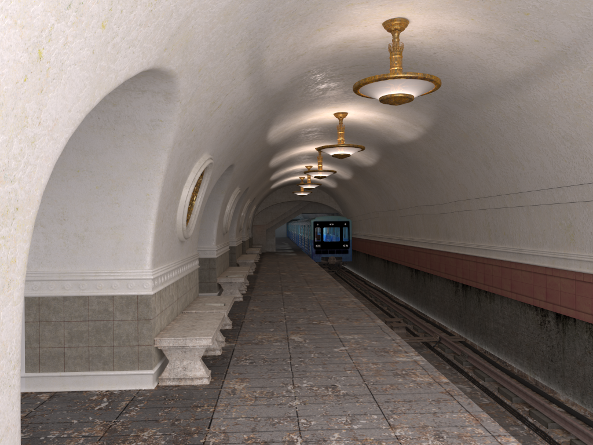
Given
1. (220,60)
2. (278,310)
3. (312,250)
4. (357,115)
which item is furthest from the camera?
(312,250)

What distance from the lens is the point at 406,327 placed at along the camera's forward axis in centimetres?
1357

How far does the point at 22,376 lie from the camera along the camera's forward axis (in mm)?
5246

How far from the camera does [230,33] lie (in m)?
4.33

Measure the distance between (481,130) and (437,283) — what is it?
6.25m

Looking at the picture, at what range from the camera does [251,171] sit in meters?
13.4

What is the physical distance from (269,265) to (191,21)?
1793 centimetres

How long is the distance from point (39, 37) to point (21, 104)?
295 mm

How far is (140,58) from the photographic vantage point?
3.23 m

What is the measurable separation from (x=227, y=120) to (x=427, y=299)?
10.0 meters

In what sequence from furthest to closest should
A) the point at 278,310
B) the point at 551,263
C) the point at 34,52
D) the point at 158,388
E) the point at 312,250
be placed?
the point at 312,250 → the point at 278,310 → the point at 551,263 → the point at 158,388 → the point at 34,52

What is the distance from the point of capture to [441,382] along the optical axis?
5432 millimetres

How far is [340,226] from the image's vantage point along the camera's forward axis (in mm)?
27026

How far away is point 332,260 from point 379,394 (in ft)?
71.8

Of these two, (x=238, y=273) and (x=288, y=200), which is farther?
(x=288, y=200)

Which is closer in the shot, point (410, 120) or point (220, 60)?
point (220, 60)

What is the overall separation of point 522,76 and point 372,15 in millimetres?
2145

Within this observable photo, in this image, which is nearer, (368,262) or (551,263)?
(551,263)

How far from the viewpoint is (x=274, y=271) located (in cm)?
1854

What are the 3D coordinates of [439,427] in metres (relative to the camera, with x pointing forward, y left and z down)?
(4.23, -1.18, 1.69)

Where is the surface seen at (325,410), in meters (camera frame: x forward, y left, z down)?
(4.64, -0.26, 1.70)

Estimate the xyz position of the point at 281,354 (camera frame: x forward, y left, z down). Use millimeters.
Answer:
(6639, 191, 1711)

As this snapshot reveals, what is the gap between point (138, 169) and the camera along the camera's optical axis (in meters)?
5.10
